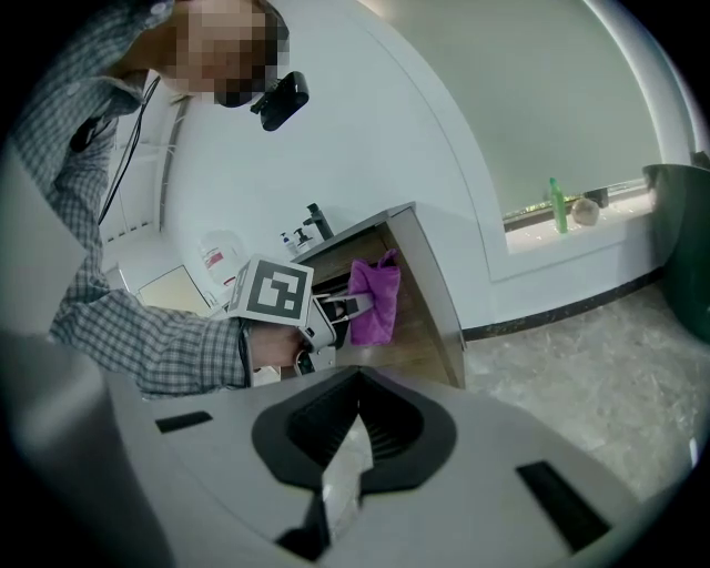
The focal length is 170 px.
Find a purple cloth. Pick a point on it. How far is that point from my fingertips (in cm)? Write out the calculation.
Where the fingertips would meet: at (347, 362), depth ≈ 10.7 cm
Purple cloth: at (373, 328), depth ≈ 25.7 cm
Forward = object depth - fingertip depth = 25.7 - 10.7 = 15.0 cm
Right of the fingertips ≈ 3.2 cm
Down from the fingertips ≈ 1.7 cm
Straight-line distance = √(forward² + right² + down²) = √(15.0² + 3.2² + 1.7²) = 15.4 cm
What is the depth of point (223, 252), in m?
1.095
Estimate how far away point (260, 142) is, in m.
0.686
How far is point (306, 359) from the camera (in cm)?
17.4
